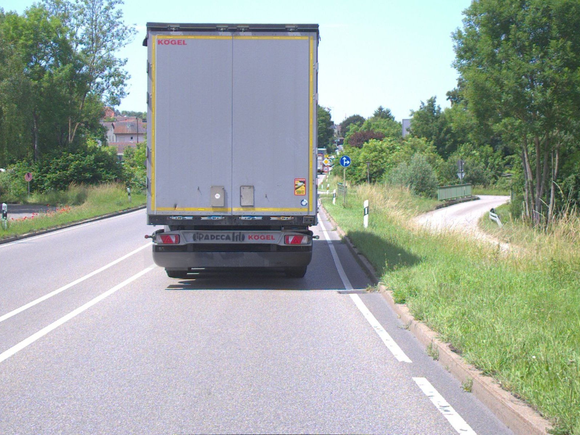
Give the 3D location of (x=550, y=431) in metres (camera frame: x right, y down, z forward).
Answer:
(1.54, 1.26, 7.37)

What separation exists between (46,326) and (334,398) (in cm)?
530

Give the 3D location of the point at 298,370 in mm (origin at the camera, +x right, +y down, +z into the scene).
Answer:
(76, 1313, 10736)

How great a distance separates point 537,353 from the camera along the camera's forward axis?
379 inches

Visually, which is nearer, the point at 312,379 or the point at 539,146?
the point at 312,379

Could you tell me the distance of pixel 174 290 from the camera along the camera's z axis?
18434 millimetres

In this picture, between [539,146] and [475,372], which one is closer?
[475,372]

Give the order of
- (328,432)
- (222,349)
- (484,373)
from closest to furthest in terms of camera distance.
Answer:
(328,432) → (484,373) → (222,349)

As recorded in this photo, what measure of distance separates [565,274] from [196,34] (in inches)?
246

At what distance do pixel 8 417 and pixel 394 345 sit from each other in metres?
4.88

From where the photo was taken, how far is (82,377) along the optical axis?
1016 cm

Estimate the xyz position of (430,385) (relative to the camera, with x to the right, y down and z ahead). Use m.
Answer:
(1.11, 1.32, 9.85)

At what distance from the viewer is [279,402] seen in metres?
9.05

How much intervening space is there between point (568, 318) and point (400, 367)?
1.67m

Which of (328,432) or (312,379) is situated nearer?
(328,432)

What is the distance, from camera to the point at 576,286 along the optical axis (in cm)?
1507

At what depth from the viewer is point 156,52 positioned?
1770 cm

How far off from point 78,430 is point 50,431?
7.0 inches

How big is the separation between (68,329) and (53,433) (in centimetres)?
572

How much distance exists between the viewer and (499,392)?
8834 millimetres

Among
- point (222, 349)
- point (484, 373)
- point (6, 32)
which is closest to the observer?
point (484, 373)

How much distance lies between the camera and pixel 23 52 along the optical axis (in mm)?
74232

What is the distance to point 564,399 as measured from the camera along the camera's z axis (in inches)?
309
